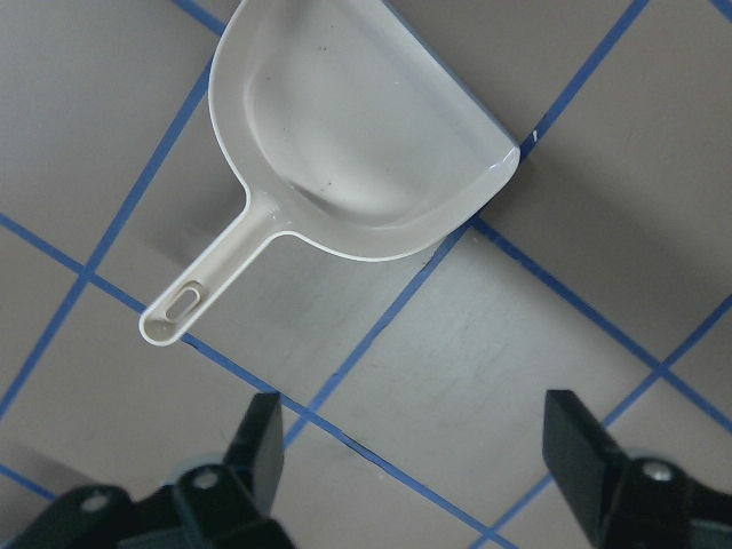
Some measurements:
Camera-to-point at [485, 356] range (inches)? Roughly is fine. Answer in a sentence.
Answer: From the viewpoint of this photo, the point at [485, 356] is 19 inches away.
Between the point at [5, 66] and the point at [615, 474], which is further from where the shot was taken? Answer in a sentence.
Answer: Of the pair the point at [615, 474] and the point at [5, 66], the one farther out is the point at [5, 66].
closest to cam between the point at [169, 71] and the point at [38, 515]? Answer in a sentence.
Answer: Of the point at [169, 71] and the point at [38, 515], nearest the camera position is the point at [169, 71].
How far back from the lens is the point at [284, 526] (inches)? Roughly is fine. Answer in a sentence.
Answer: From the lens, the point at [284, 526] is about 20 inches away.
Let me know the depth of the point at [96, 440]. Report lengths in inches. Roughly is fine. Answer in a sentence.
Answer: The camera depth at the point at [96, 440] is 20 inches.
